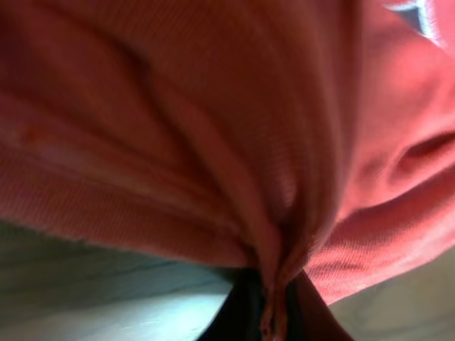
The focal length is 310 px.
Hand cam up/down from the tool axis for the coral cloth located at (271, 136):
Up.
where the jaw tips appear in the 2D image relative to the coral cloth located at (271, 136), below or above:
Below.
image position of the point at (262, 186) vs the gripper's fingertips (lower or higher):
Higher.
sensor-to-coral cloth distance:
8.2 cm.
